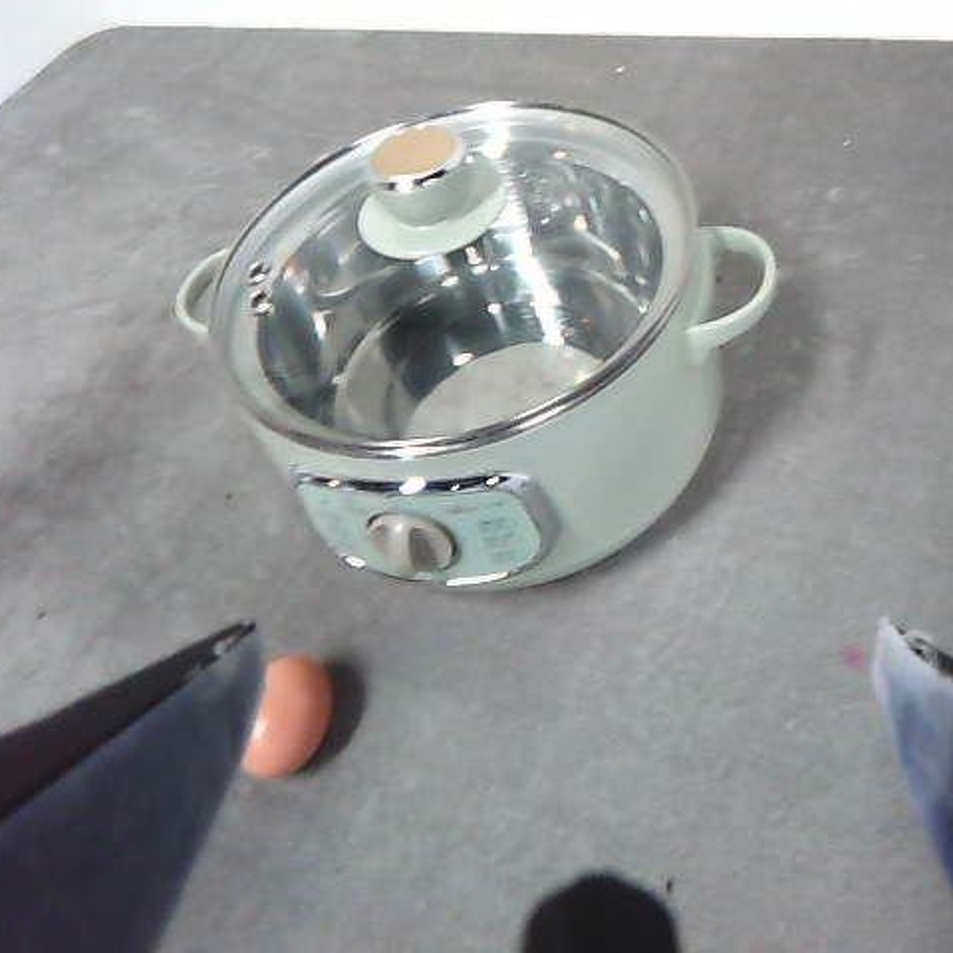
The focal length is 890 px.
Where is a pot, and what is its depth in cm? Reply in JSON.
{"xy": [461, 328], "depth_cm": 55.2}
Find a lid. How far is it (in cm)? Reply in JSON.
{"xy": [469, 267], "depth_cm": 53.1}
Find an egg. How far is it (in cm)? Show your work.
Location: (292, 715)
Endpoints: (277, 776), (307, 657)
Apparent span = √((307 - 277)² + (776 - 657)²) = 123 px
Actual span ≈ 5.6 cm
Depth = focal length × actual span / apparent span = 890 × 5.6 / 123 = 40.5 cm
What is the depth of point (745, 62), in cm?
72.3
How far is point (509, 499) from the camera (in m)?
0.381
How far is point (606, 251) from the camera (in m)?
0.496
